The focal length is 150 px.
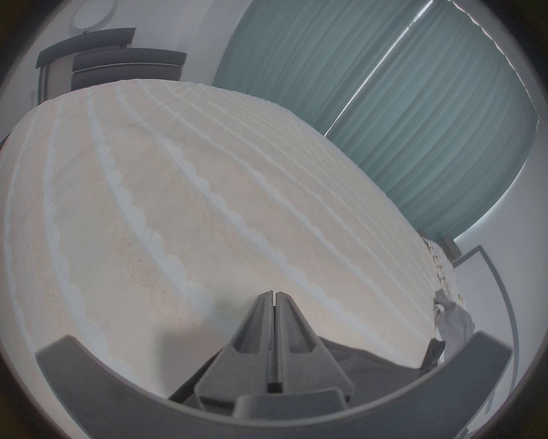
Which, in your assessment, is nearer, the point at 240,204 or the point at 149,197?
the point at 149,197

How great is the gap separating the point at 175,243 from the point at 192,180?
0.077 m

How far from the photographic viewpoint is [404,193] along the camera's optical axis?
1081 millimetres

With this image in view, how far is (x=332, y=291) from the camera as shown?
0.500 feet

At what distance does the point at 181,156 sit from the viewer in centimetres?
16.1

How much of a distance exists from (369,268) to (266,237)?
0.195 metres

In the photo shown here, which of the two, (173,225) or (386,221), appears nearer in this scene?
(173,225)

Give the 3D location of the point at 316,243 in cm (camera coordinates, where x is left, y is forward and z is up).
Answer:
(-5.6, 18.8, -3.1)

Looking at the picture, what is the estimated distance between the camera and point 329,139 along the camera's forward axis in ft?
4.048

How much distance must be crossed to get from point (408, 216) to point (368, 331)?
1.590 metres

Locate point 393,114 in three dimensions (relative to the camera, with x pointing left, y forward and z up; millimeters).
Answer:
(-980, 835, 858)

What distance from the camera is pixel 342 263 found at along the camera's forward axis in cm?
18.9

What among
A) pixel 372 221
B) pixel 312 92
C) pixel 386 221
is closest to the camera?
pixel 372 221

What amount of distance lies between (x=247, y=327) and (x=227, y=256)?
6.9 cm

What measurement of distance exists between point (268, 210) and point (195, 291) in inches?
4.68

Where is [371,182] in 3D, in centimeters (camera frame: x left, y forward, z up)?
(-59.0, 78.2, 22.5)

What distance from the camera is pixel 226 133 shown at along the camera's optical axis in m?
0.256

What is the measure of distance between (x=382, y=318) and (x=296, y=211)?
0.209 m

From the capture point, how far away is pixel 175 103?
0.247 meters

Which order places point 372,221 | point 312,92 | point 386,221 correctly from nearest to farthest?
point 372,221 → point 386,221 → point 312,92

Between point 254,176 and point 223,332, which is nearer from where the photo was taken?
point 223,332

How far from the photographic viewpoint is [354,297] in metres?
0.162

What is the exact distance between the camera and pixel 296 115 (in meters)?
1.269
